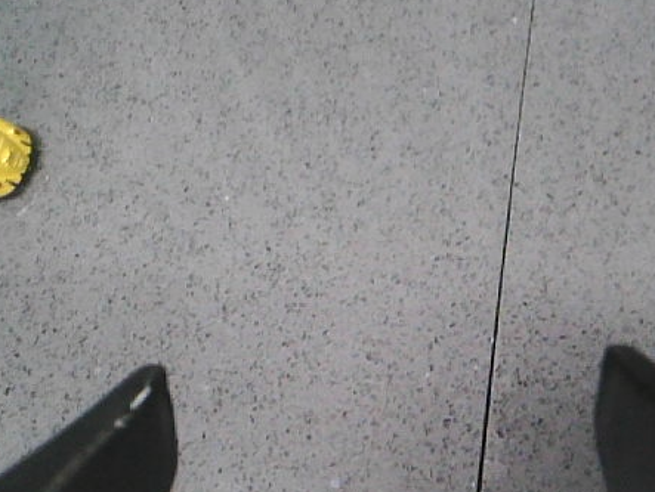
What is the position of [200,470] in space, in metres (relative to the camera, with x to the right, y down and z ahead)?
(-0.057, 0.101, 0.342)

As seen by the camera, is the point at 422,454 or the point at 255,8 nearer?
the point at 422,454

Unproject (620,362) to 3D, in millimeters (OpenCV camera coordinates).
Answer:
(43, 17, 105)

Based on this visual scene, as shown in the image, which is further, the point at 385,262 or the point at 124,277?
the point at 124,277

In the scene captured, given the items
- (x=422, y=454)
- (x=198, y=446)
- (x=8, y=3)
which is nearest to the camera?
(x=422, y=454)

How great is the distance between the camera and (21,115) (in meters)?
0.44

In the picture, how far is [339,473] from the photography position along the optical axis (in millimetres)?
328

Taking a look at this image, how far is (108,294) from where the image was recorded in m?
0.39

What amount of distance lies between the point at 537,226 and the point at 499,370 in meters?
0.07

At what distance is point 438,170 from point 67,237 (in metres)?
0.20

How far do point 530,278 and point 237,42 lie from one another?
22.0 centimetres

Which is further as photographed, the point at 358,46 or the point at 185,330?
the point at 358,46

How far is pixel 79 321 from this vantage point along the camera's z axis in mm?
383

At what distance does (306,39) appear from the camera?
1.380ft

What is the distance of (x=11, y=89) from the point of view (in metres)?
0.45

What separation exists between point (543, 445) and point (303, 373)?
0.11 m

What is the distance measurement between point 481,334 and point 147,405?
0.833 feet

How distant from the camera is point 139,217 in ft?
1.31

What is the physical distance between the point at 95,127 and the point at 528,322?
265 mm

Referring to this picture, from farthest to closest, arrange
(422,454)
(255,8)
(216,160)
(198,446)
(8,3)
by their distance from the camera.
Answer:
(8,3) → (255,8) → (216,160) → (198,446) → (422,454)

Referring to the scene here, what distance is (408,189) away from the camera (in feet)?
1.22

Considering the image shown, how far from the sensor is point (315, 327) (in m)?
0.35

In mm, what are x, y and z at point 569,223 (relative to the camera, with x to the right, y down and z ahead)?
(118, -11, 347)
